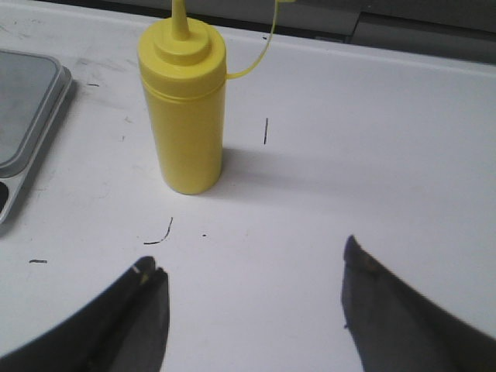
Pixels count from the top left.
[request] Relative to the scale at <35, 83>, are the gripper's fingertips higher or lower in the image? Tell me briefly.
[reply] In the image, the gripper's fingertips appear lower than the scale at <35, 83>.
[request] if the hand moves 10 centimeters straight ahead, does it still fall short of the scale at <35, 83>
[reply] Yes.
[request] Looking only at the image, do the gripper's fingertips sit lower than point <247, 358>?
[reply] No.
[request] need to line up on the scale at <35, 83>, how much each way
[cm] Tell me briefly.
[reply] You'd go 22.0 centimeters to the left and 2.3 centimeters up.
